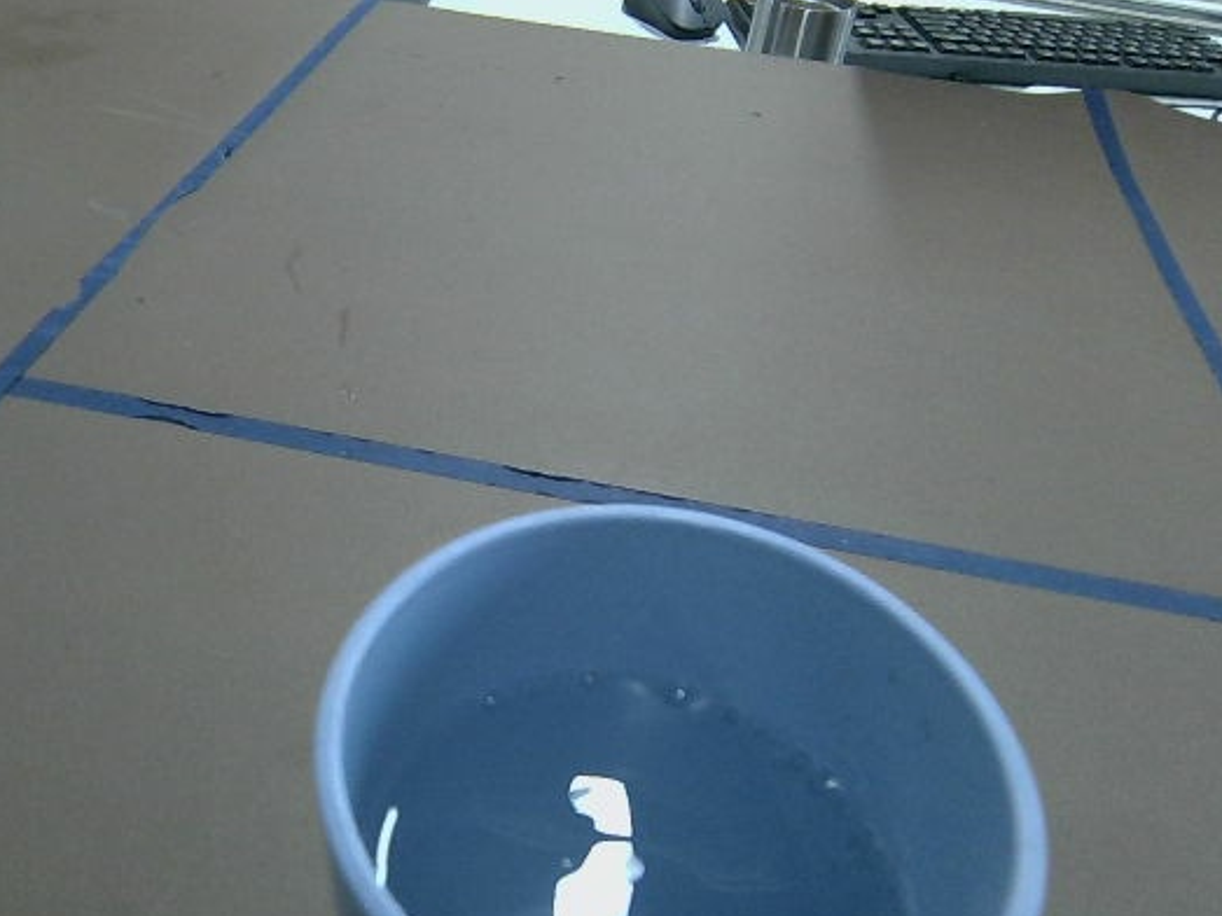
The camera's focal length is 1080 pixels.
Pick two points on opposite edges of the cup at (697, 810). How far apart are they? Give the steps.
Actual span ≈ 8.0 cm
Edges: (321, 810), (1040, 810)
Span in the image = 1040 − 321 = 719 px
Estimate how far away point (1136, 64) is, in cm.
88.7
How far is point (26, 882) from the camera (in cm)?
21.5
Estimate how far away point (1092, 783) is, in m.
0.251
